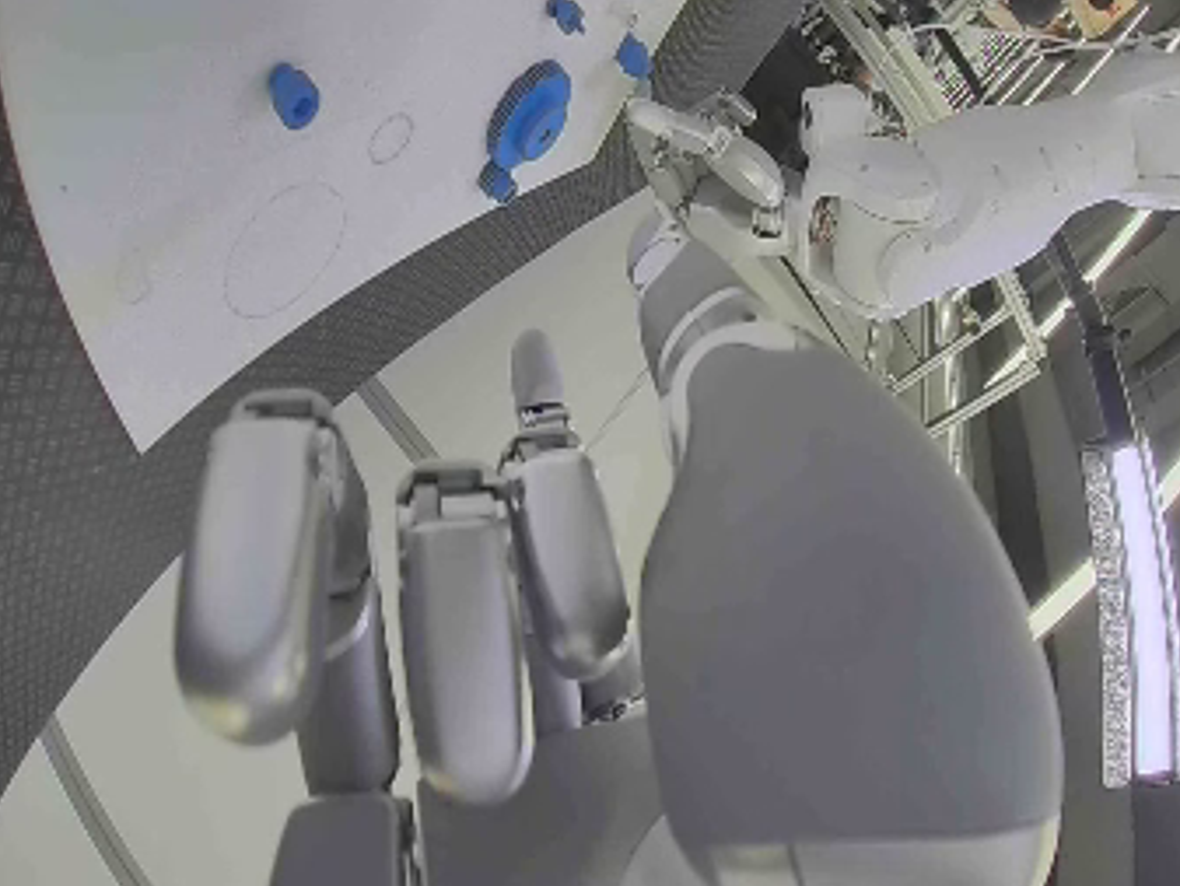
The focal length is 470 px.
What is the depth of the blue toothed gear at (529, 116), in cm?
26.2
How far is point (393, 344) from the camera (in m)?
0.351
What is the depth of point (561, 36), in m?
0.236
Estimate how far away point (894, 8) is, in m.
0.628
